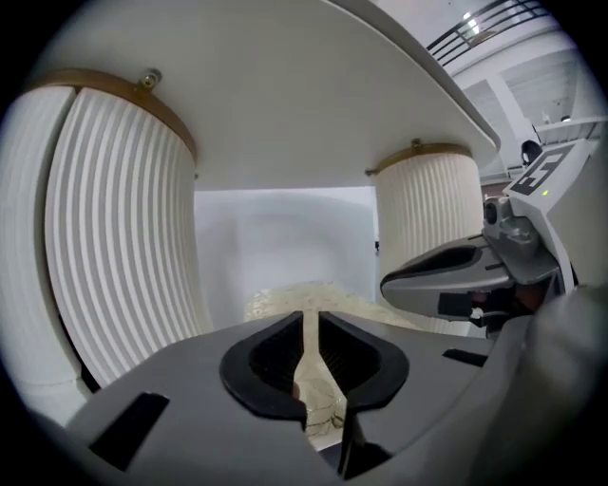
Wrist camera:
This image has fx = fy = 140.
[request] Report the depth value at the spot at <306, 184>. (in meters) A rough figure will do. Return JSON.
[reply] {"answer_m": 0.48}
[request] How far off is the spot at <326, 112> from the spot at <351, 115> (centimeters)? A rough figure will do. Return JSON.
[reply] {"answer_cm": 4}
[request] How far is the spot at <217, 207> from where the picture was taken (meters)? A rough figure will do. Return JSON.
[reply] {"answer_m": 0.50}
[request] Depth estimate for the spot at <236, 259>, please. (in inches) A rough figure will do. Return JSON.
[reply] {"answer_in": 21}
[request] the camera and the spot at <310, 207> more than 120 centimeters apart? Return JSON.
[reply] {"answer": false}
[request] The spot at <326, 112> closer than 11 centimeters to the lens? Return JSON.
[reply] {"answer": false}
